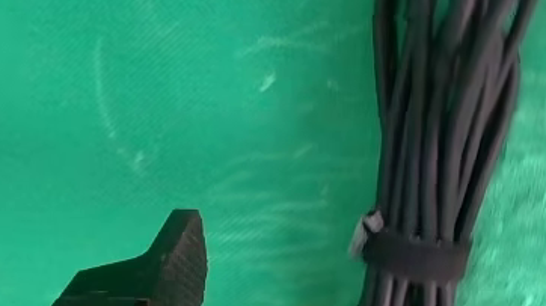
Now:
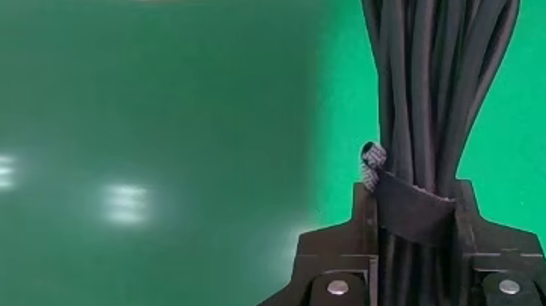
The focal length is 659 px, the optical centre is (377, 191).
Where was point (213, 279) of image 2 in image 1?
out of view
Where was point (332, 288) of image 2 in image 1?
on the gripper
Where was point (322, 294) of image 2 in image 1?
on the gripper
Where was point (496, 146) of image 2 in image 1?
out of view
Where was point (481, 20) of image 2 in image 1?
moved
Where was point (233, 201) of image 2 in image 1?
out of view
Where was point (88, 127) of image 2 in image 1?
out of view
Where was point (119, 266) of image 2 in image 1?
out of view
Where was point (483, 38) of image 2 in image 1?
moved
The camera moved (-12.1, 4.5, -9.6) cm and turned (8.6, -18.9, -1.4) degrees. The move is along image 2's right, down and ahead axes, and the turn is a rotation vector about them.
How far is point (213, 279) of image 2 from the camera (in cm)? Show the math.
Match in image 1: out of view, so can't triangulate
Estimated depth ≈ 42.8 cm
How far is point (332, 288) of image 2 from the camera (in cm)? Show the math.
Match in image 1: it moves with the camera, so can't triangulate
Estimated depth ≈ 12.0 cm
